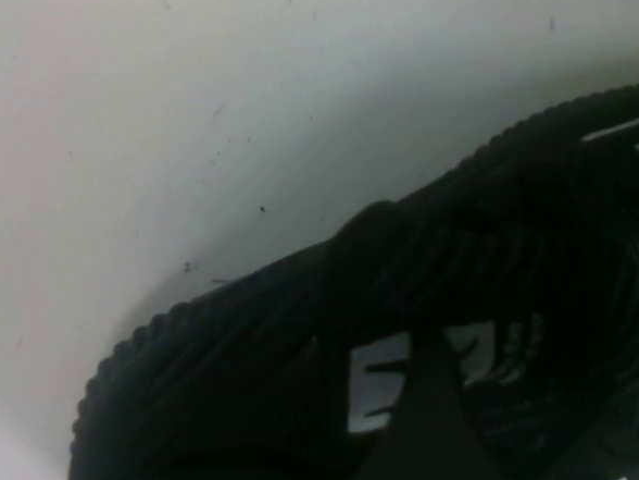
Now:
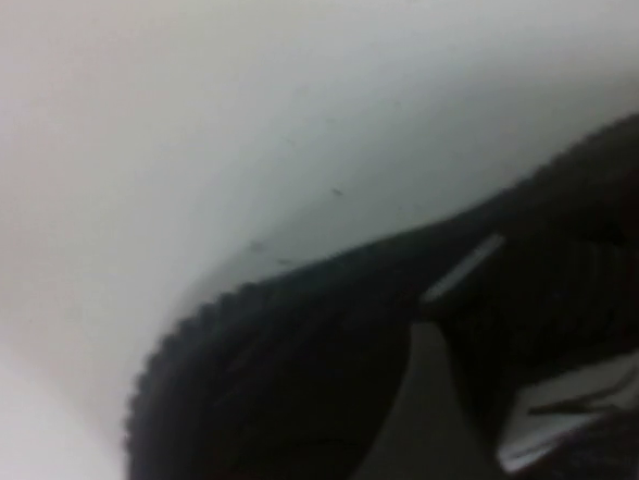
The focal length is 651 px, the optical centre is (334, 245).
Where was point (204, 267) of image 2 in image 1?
[137, 288]
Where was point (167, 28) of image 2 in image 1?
[90, 60]
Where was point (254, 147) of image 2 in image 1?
[180, 169]
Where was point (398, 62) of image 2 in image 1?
[313, 79]
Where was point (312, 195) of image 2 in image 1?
[238, 212]
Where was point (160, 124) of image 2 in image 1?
[87, 152]
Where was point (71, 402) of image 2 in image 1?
[12, 430]
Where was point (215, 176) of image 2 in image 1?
[143, 200]
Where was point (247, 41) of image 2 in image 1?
[167, 68]
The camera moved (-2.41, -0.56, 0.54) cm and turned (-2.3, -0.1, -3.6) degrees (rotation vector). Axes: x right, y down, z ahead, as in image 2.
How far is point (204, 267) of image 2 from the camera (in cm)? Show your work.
In image 1: (137, 288)
Lens distortion: small
With the camera's turn undone = (137, 288) rotated by (2.3, 0.1, 3.6) degrees = (137, 249)
Disparity in x = 137 - 204 = -67 px
Pixels from centre = 137 - 334 = -197 px
Depth = (focal length * move right - pixels from centre * move ahead) / disparity = (651 * (-2.41) - (-197) * 0.54) / (-67) = (-1568.91 - (-106.38)) / (-67) = -1462.53 / (-67) = 21.8 cm
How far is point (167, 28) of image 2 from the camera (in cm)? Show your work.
In image 1: (90, 60)
Lens distortion: small
With the camera's turn undone = (90, 60) rotated by (2.3, 0.1, 3.6) degrees = (101, 16)
Disparity in x = 101 - 167 = -66 px
Pixels from centre = 101 - 334 = -233 px
Depth = (focal length * move right - pixels from centre * move ahead) / disparity = (651 * (-2.41) - (-233) * 0.54) / (-66) = (-1568.91 - (-125.82)) / (-66) = -1443.09 / (-66) = 21.9 cm
